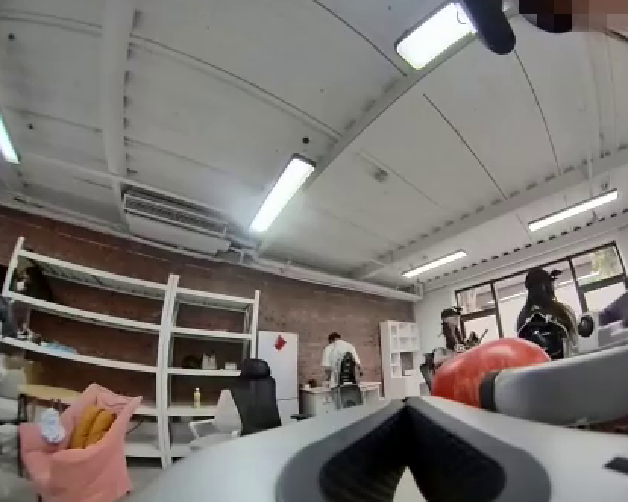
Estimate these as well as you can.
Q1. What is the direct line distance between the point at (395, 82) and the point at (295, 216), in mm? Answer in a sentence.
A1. The distance of the point at (395, 82) from the point at (295, 216) is about 1659 millimetres.

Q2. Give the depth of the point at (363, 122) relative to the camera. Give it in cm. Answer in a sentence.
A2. The z-distance from the camera to the point at (363, 122) is 140.8 centimetres.

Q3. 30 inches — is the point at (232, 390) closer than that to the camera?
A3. no

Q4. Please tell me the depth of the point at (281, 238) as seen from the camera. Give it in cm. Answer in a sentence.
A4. The point at (281, 238) appears at a camera distance of 305.4 centimetres.

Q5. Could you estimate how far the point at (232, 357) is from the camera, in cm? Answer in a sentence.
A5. Looking through the camera, the point at (232, 357) is about 255.6 centimetres away.

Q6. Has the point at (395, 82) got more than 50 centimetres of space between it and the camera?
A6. yes

